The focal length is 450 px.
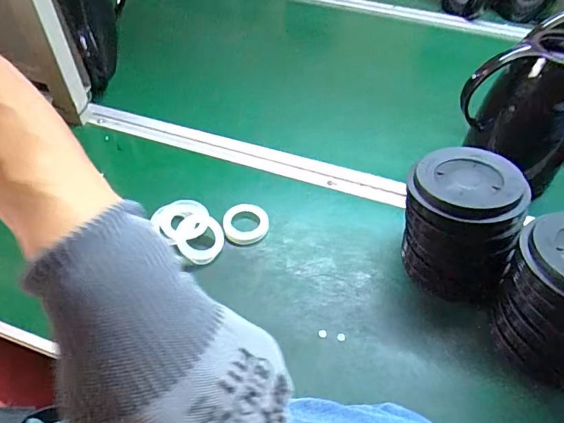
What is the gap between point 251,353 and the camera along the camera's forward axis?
0.194 m

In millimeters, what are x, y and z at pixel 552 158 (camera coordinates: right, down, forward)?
(366, -71, 609)

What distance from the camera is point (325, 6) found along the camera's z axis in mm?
1153

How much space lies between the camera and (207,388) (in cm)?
16.8

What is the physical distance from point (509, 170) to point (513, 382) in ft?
0.715

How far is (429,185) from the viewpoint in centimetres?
48.5

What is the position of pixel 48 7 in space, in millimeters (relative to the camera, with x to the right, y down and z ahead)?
(-297, -260, 572)

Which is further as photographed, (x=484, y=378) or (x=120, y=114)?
(x=120, y=114)

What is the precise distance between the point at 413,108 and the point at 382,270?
0.984m

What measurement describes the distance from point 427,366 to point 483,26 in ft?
2.850

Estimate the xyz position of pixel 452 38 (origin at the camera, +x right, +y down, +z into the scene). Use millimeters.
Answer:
(433, -439, 1143)

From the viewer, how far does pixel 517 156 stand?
24.36 inches

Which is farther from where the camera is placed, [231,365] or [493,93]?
[493,93]

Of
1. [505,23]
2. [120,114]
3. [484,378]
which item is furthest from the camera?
[505,23]

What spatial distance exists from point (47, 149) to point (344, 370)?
36.9 centimetres

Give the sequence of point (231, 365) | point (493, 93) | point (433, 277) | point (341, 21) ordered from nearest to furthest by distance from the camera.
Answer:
point (231, 365) < point (433, 277) < point (493, 93) < point (341, 21)

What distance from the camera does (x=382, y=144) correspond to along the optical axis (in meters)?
1.521

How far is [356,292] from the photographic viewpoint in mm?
529

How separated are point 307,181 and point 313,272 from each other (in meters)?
0.161

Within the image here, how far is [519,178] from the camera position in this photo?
1.548 feet

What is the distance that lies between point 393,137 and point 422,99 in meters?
0.174

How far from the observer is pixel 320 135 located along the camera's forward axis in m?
1.582
